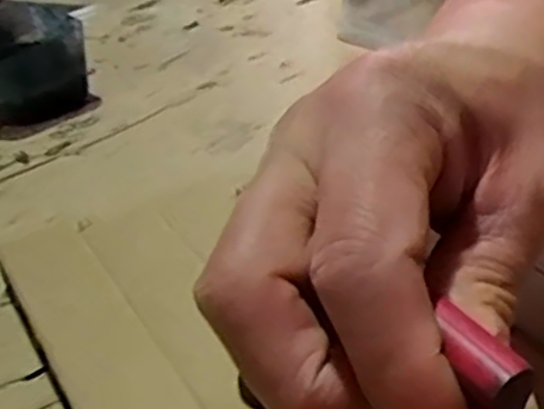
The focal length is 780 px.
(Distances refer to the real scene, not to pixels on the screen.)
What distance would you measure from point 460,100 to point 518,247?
3.7 centimetres

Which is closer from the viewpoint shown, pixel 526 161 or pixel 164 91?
pixel 526 161

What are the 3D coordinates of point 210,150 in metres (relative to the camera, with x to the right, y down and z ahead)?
(-0.028, -0.025, 0.356)

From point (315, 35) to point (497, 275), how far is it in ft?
1.032

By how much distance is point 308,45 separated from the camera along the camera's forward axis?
455mm

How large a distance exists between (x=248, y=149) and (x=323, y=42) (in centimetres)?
13.9

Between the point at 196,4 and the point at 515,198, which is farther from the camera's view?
the point at 196,4

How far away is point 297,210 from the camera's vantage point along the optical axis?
0.584ft

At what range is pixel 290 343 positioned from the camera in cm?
16.4

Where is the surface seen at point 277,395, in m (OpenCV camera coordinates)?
(0.001, 0.039, 0.162)

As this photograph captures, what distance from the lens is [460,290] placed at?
177 mm

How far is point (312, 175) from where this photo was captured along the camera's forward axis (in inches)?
7.15

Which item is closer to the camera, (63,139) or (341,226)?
(341,226)

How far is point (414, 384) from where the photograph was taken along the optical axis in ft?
0.505

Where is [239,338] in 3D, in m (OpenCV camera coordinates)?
(-0.007, 0.028, 0.164)

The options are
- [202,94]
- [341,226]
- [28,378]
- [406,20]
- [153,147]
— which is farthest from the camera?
[406,20]

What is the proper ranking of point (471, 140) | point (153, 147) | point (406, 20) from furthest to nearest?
point (406, 20), point (153, 147), point (471, 140)

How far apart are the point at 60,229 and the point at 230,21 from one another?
0.265 meters

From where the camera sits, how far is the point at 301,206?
0.587 feet

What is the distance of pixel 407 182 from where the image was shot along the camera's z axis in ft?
0.534

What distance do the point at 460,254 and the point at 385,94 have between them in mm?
42

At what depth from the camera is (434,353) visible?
15.4cm

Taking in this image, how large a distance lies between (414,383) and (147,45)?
372 millimetres
